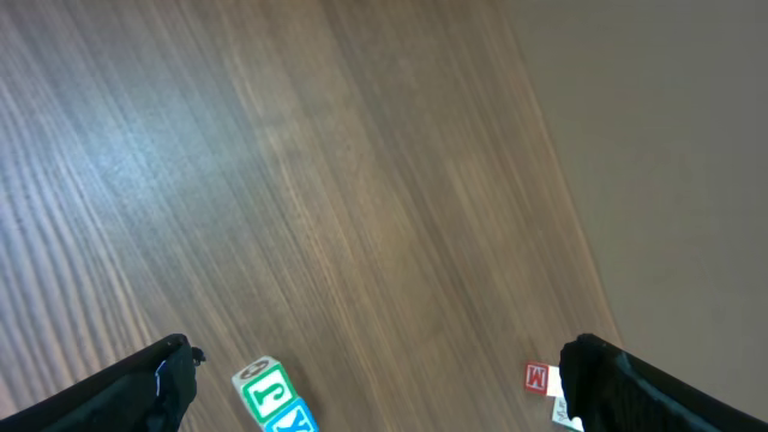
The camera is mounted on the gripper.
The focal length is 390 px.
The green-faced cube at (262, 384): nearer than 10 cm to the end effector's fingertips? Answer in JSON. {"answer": false}
